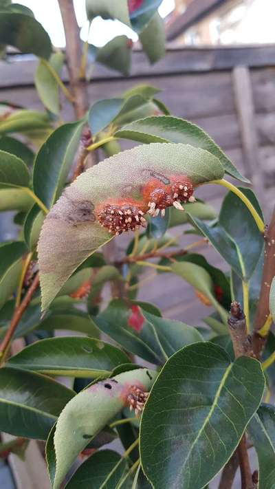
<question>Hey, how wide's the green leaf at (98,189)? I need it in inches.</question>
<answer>It measures about 1.6 in.</answer>
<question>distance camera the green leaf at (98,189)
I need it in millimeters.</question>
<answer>The camera is 237 mm from the green leaf at (98,189).</answer>
